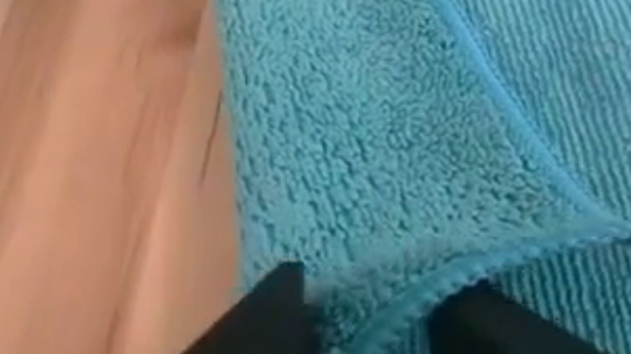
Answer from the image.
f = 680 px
front-most of the point at (141, 143), the point at (434, 15) = the point at (434, 15)
direct distance the point at (141, 143)–the point at (495, 36) = 3.6in
the point at (271, 321) observed depth = 3.3in
closer to camera (the point at (47, 250) vs the point at (19, 3)) = the point at (47, 250)
the point at (30, 13) range from camera = 8.7in
